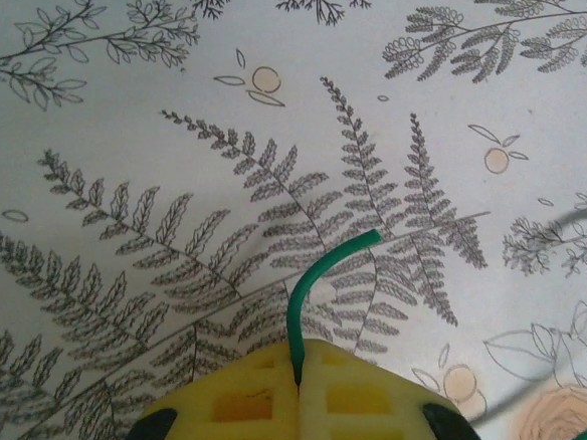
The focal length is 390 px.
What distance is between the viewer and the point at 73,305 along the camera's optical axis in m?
0.088

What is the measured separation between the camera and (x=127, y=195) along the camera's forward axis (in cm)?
9.3

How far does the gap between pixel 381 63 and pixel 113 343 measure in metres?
0.101

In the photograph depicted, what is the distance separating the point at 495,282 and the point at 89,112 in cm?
11.9

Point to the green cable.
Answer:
(324, 260)

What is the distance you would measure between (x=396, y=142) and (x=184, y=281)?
0.226 feet

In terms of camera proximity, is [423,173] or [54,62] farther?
[423,173]

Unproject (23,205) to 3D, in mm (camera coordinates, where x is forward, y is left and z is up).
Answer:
(87, 61, 3)

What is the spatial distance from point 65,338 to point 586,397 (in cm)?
14.8

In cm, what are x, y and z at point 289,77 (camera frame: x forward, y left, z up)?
(10.5, 0.1, 3.8)

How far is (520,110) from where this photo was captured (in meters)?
0.122

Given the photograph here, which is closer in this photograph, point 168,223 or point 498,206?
point 168,223

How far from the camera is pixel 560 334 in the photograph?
12.0 cm

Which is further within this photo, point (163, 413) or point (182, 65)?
point (182, 65)

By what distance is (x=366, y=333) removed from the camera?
0.343 ft

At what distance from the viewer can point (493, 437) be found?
112mm

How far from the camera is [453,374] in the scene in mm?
110

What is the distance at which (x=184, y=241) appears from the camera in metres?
0.095
